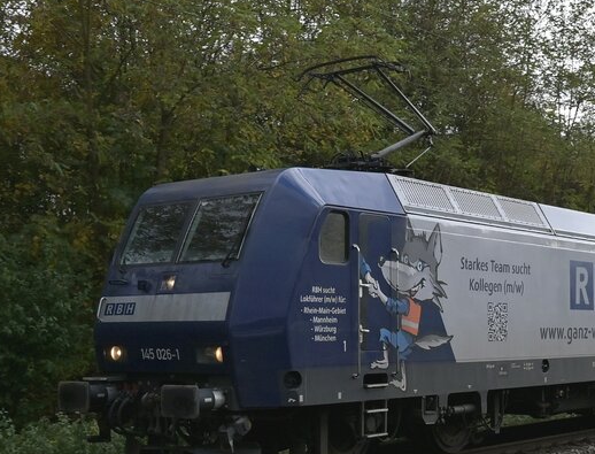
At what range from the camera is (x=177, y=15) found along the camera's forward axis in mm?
15910

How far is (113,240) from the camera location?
54.4 feet

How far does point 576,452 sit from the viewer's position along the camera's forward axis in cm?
1289

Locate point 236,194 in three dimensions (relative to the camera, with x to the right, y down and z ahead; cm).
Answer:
(-61, -32, 1082)

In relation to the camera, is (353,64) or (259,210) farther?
(353,64)

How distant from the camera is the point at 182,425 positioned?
10.5 m

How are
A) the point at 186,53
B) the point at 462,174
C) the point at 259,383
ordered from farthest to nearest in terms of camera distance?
the point at 462,174
the point at 186,53
the point at 259,383

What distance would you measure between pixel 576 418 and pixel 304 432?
28.6 ft

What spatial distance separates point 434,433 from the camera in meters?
12.9

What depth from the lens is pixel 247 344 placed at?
10.00m

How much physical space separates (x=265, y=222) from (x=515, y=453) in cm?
493

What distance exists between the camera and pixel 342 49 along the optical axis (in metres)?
17.5

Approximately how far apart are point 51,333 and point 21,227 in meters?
2.53

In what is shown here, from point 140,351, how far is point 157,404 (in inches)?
28.1

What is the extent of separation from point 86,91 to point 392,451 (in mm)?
7175

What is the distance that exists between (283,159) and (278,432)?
24.5ft

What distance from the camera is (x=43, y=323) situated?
15.1 meters

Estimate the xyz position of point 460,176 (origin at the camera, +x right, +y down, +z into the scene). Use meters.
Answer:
(3.80, -1.19, 24.26)

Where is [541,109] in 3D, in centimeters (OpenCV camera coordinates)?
(630, -305, 2668)

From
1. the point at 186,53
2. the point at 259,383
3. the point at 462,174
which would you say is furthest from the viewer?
the point at 462,174

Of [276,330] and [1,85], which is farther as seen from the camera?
[1,85]

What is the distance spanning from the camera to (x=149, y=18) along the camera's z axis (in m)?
15.6

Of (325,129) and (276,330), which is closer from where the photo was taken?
(276,330)
